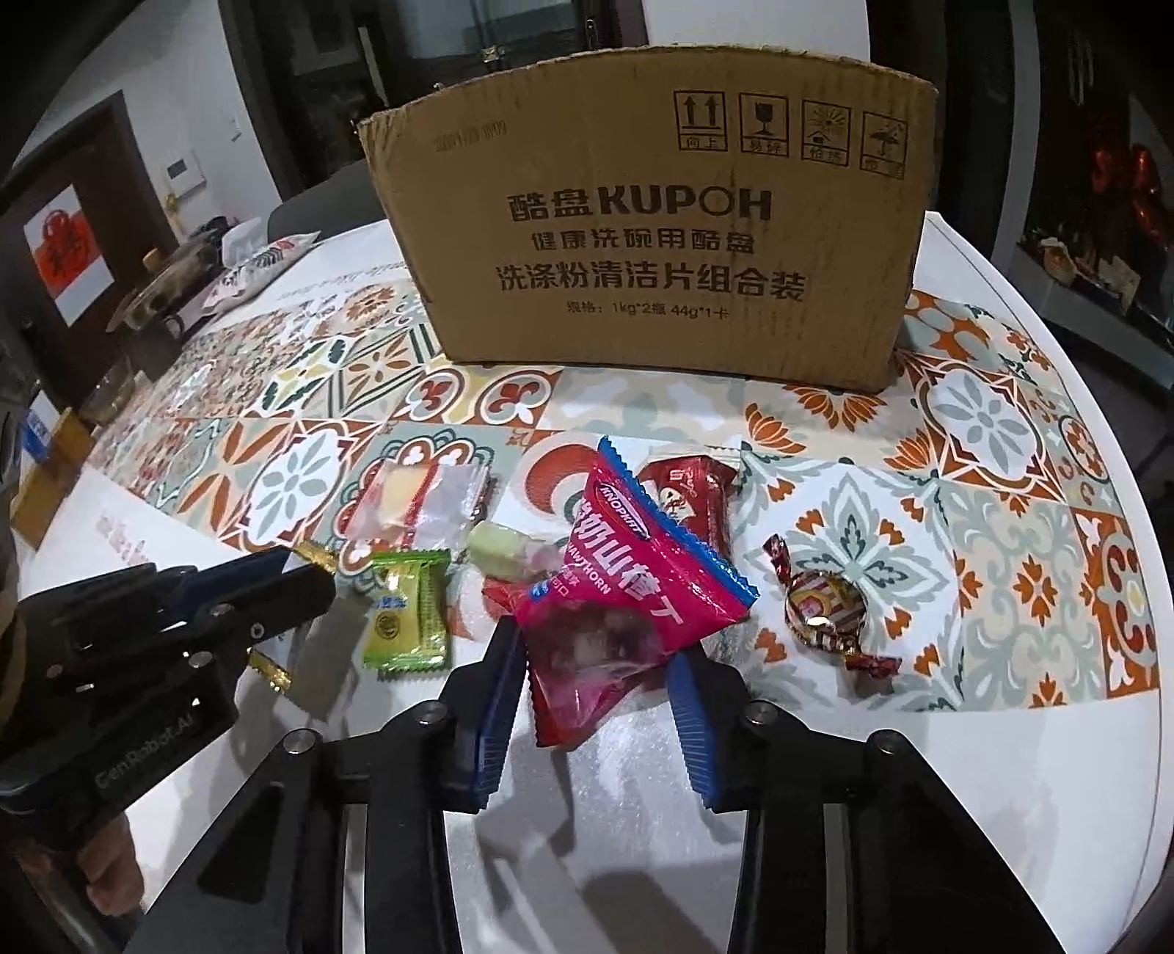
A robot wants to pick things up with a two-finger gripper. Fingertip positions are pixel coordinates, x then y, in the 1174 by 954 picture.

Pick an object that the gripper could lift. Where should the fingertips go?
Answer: [[773, 662], [855, 578]]

